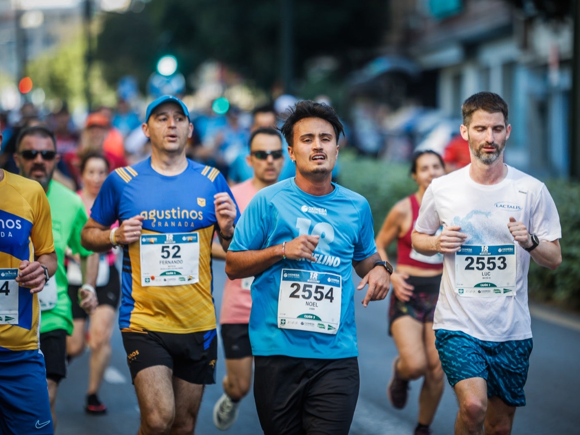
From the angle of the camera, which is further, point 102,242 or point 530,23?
point 530,23

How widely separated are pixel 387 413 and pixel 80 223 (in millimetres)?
3308

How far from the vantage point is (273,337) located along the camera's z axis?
8563 millimetres

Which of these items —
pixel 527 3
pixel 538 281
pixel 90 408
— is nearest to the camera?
pixel 90 408

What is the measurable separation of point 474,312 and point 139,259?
1889 millimetres

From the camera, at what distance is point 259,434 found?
12.8 metres

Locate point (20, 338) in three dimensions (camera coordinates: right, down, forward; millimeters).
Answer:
(-1333, 599, 8767)

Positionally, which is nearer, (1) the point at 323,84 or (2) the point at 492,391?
(2) the point at 492,391

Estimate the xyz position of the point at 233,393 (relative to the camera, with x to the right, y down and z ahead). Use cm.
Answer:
(-40, 124, 1245)

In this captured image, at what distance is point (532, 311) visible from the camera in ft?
67.1

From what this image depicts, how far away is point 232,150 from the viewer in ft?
108

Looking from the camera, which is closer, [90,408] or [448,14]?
[90,408]

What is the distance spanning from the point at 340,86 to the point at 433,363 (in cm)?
4843

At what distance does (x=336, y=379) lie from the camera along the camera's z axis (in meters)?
8.44

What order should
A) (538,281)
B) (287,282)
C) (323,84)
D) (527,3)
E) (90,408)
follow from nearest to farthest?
(287,282) → (90,408) → (538,281) → (527,3) → (323,84)

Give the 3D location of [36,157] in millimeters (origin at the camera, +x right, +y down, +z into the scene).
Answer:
(-1674, -397, 11681)

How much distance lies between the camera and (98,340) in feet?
46.2

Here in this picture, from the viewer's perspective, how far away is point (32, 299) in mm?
9025

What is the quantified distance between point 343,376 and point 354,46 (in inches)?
2267

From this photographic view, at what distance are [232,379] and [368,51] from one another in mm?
59212

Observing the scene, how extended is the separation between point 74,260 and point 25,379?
17.0 ft

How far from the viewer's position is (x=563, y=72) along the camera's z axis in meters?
51.6

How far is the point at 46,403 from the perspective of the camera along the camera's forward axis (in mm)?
8743
